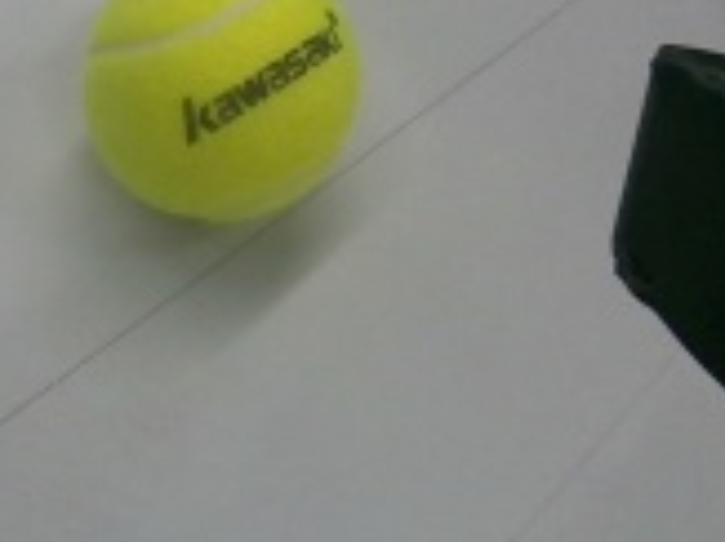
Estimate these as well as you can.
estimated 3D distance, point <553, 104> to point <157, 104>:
5.7 in.
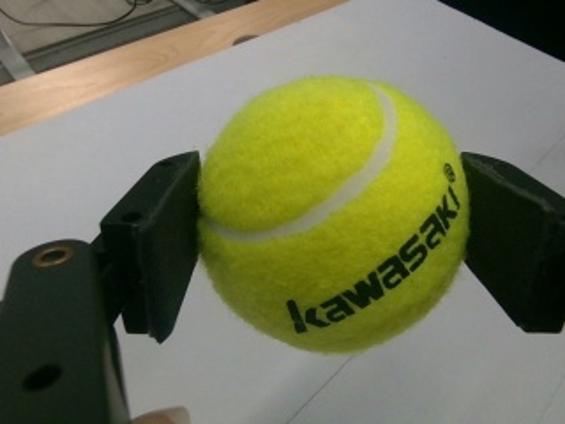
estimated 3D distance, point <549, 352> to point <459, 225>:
7.7 in.
